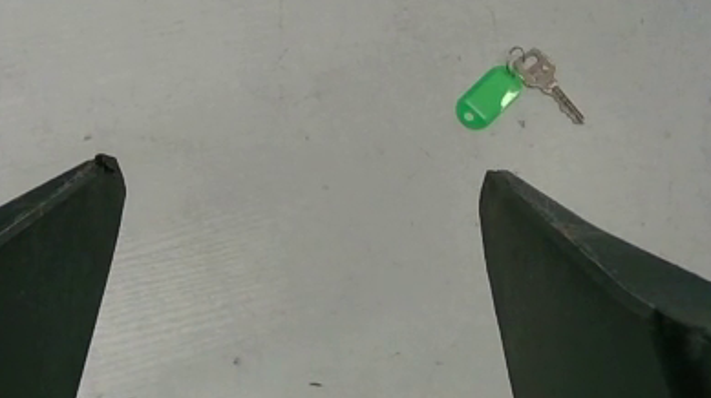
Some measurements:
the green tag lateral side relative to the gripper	Right.
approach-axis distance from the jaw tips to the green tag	192 mm.
